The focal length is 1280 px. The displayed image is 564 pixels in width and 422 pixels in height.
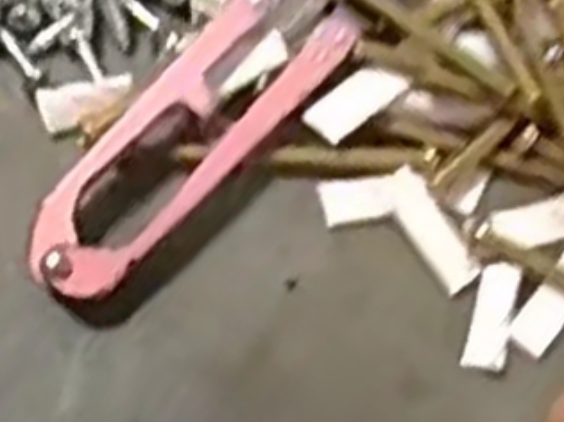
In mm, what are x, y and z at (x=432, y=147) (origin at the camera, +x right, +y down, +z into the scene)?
(26, -11, 226)

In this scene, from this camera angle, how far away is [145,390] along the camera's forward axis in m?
0.21

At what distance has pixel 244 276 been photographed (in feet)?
0.71

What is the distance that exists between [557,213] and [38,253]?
91 mm

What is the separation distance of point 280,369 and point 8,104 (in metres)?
0.07

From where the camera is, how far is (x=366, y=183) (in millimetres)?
224

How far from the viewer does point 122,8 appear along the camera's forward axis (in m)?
0.23

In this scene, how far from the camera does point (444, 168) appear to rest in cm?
22.4

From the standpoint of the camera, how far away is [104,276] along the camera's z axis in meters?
0.21

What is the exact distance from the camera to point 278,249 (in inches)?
8.67

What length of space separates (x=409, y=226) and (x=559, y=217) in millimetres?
27

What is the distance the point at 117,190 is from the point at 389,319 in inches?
2.04

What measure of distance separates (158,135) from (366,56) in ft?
0.13

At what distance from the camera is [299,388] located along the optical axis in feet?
0.70

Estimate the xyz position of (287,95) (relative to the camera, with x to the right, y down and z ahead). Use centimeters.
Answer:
(0.1, -2.0, 22.0)

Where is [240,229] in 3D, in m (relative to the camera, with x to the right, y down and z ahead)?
(-0.007, 0.003, 0.221)

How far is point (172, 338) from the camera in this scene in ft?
0.70
